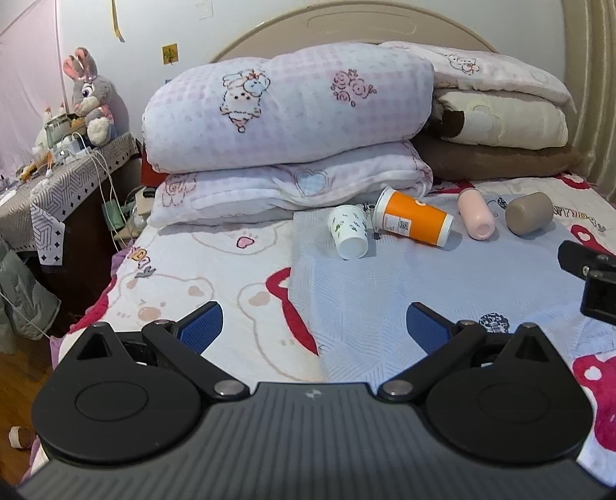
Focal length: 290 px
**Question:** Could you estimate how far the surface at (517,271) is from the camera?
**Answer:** The depth is 40.7 centimetres.

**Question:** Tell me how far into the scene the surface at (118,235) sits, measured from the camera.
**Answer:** Depth: 106.4 centimetres.

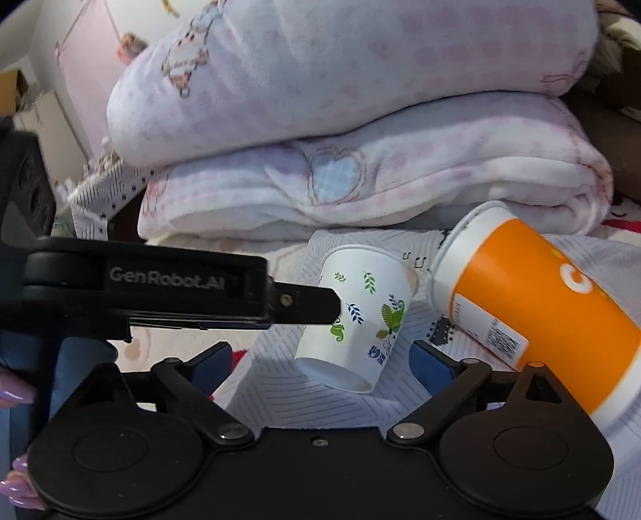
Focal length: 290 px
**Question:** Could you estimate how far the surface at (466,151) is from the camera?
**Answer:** The depth is 20.2 centimetres.

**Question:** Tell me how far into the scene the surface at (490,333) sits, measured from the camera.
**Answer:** Depth: 13.9 centimetres.

